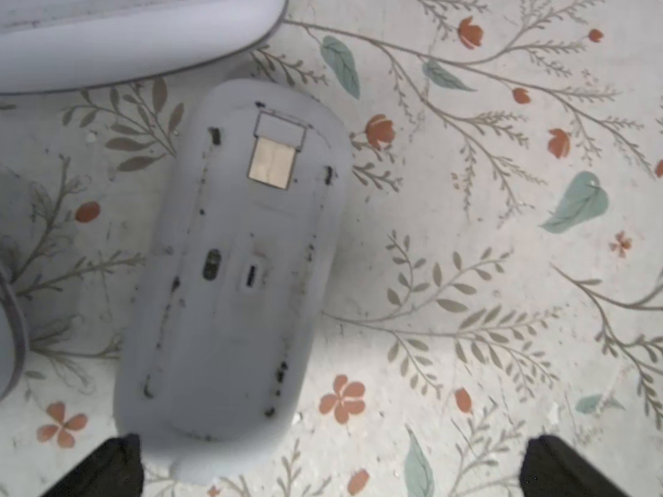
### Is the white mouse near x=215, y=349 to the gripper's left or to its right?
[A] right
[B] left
[B]

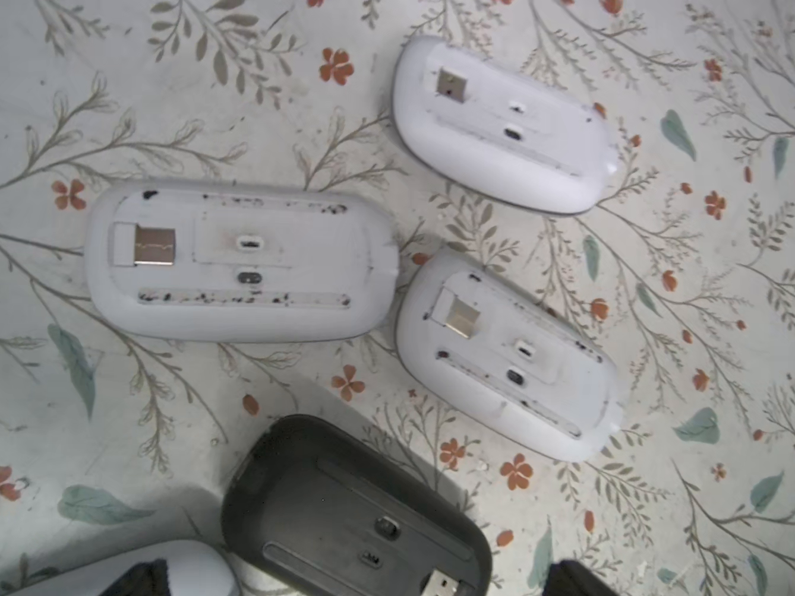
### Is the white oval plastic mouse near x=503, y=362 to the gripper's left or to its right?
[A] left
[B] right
[B]

